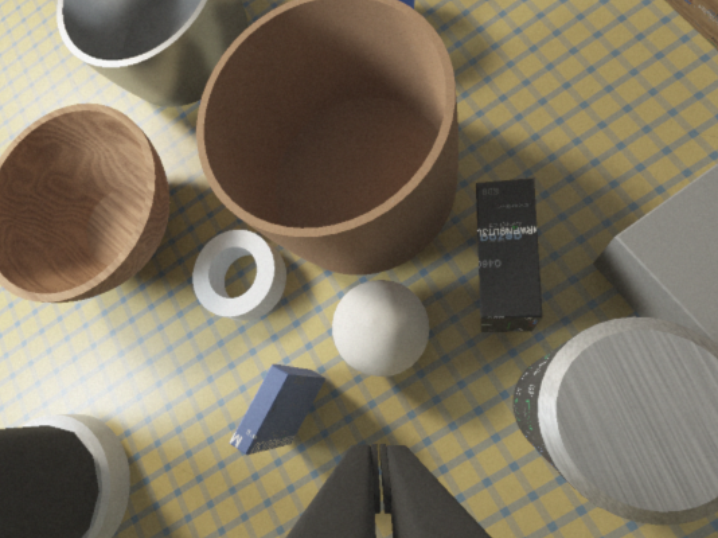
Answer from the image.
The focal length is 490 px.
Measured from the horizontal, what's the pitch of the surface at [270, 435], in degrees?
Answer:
90
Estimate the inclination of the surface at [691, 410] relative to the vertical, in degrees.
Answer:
90
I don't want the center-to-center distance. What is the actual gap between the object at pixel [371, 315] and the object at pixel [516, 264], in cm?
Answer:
2.6
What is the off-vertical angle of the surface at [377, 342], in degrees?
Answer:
65
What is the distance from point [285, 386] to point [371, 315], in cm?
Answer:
5.3
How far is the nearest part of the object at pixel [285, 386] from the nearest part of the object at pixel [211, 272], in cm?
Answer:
4.5
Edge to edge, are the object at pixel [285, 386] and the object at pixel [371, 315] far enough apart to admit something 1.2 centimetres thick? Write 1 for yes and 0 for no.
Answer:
1
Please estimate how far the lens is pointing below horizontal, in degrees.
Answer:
70
